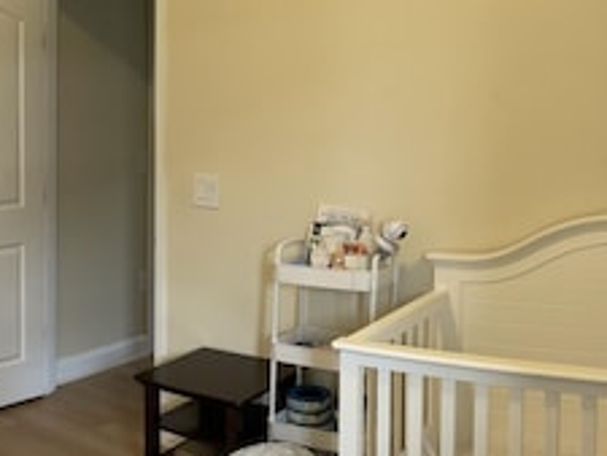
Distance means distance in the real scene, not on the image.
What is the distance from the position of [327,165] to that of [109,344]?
6.71 feet

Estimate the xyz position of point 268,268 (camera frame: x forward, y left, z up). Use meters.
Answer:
(3.91, 0.13, -0.15)

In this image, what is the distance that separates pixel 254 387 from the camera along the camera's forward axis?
3.59 m

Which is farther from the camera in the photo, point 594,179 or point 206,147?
point 206,147

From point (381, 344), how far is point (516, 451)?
42cm

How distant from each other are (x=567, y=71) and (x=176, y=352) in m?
1.76

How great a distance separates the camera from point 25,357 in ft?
15.1

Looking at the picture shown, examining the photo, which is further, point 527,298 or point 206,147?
point 206,147

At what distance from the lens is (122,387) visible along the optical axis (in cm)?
495

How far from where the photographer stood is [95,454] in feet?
13.1

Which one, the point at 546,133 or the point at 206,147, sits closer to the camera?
the point at 546,133

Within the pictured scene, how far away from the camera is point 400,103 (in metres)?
3.59

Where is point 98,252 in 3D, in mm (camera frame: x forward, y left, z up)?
(5173, 1014, -117)

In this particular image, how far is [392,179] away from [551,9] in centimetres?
70

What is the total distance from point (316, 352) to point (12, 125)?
1.83m

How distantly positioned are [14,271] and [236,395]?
152cm

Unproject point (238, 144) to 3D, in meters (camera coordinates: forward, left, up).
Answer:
(3.94, 0.24, 0.31)

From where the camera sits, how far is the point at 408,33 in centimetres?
356

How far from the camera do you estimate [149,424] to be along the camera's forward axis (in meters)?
3.57

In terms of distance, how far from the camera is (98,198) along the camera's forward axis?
16.9ft

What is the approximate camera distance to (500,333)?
133 inches
